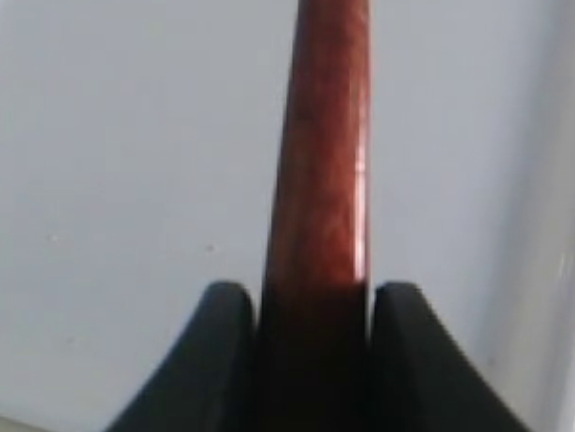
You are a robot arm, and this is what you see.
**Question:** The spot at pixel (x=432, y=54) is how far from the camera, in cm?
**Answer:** 26.4 centimetres.

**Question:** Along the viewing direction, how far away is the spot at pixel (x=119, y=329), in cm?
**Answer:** 25.7 centimetres.

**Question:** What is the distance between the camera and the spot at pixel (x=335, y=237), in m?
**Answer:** 0.106 metres.

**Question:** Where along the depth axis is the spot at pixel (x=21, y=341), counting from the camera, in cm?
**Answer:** 25.7 centimetres.

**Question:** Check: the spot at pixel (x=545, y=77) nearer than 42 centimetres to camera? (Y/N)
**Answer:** Y.

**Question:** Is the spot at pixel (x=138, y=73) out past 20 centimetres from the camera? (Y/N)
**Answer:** Y.

